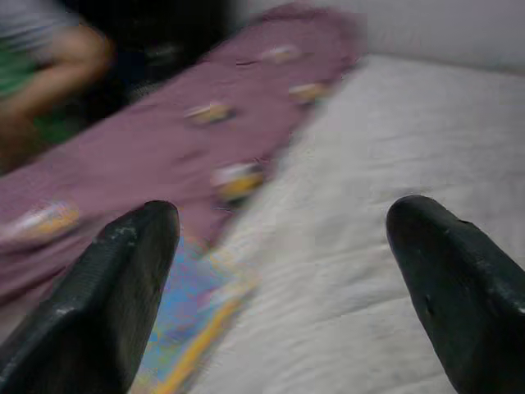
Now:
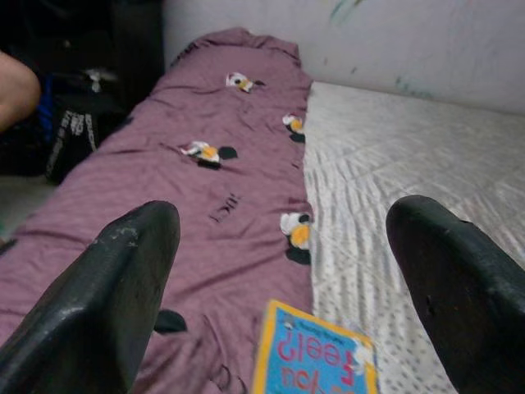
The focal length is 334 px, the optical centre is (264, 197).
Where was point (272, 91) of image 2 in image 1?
[306, 62]
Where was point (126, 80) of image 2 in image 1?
[184, 51]
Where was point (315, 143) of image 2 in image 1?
[329, 113]
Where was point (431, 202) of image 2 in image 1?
on the gripper
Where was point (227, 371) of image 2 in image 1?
hidden
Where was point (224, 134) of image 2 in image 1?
[236, 98]
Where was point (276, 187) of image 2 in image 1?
[252, 145]
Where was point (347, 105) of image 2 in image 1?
[395, 78]
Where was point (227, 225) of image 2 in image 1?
[184, 170]
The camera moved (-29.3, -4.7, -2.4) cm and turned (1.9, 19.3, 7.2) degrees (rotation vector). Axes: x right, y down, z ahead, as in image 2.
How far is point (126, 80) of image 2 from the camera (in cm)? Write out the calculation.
Same point in image 1: (184, 51)
Lens distortion: small
Without the rotation = (184, 51) rotated by (-1.9, -19.3, -7.2) degrees = (30, 62)
Parallax in x = 30 - 126 = -96 px
Pixels from centre = 30 - 264 = -234 px
Depth = (focal length × move right - pixels from centre × move ahead) / parallax = (334 × (-29.3) - (-234) × (-2.4)) / (-96) = (-9786.2 - 561.6) / (-96) = -10347.8 / (-96) = 107.8 cm
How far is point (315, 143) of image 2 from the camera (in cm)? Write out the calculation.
Same point in image 1: (329, 113)
Lens distortion: small
Without the rotation = (329, 113) rotated by (-1.9, -19.3, -7.2) degrees = (205, 125)
Parallax in x = 205 - 315 = -110 px
Pixels from centre = 205 - 264 = -59 px
Depth = (focal length × move right - pixels from centre × move ahead) / parallax = (334 × (-29.3) - (-59) × (-2.4)) / (-110) = (-9786.2 - 141.6) / (-110) = -9927.8 / (-110) = 90.3 cm
